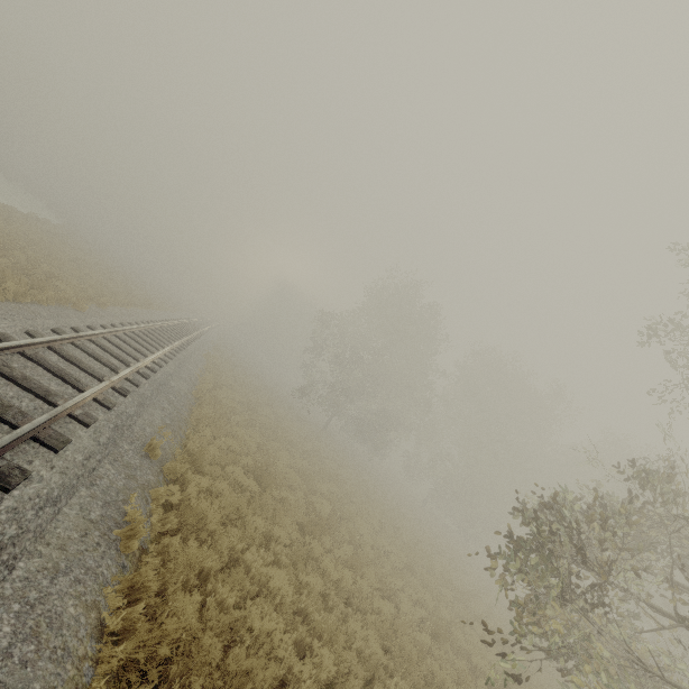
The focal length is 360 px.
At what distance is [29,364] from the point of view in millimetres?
7049

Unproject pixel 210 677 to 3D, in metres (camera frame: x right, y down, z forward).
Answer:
(-1.54, 3.83, 4.21)

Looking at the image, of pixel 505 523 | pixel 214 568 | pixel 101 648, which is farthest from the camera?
pixel 505 523

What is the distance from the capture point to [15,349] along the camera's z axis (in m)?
6.94

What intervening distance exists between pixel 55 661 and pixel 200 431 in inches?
344

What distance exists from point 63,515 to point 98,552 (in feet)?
2.21

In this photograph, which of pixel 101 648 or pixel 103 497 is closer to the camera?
pixel 101 648

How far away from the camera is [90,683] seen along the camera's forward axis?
3434 mm

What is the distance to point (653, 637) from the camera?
20.8 meters

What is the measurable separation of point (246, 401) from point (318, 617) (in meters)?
14.5

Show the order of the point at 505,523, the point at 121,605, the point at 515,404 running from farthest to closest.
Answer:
the point at 515,404 > the point at 505,523 > the point at 121,605

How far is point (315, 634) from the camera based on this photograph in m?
6.40

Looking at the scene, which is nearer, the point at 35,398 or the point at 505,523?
the point at 35,398

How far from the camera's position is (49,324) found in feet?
31.5

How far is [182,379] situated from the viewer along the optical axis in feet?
48.7

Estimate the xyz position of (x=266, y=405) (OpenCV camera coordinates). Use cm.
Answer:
(-547, 431, 2541)

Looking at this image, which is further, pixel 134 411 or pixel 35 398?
pixel 134 411

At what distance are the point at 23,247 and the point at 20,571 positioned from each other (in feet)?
58.6

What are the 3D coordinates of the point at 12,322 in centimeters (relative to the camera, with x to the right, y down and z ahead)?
(-760, -50, 833)
